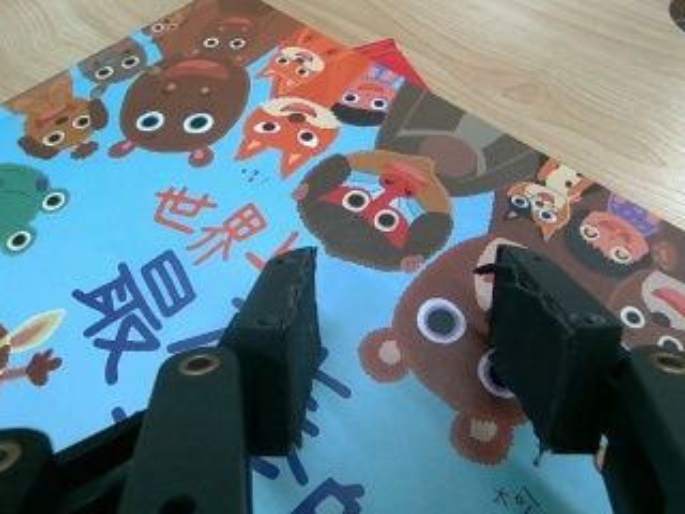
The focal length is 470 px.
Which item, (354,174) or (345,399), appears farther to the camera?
(354,174)

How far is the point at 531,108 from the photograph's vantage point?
0.178m

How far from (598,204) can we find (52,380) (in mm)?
145

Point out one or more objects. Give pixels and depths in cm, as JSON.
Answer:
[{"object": "cover", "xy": [131, 215], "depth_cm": 13.3}]

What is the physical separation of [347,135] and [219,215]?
46mm

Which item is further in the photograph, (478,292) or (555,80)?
(555,80)

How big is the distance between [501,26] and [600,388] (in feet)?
0.624

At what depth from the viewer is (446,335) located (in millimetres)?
109

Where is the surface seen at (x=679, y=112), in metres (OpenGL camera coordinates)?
(0.131, 0.056, -0.172)

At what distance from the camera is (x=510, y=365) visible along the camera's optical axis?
8.3 cm

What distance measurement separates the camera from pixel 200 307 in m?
0.117

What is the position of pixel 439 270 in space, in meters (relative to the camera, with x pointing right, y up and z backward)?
(0.025, -0.004, -0.118)

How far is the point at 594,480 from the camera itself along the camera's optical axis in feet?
0.297

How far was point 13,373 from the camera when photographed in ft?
0.364

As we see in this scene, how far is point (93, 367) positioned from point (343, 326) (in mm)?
59

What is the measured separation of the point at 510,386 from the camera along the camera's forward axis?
0.091 meters

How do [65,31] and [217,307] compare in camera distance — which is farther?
[65,31]

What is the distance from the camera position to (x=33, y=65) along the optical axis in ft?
0.681
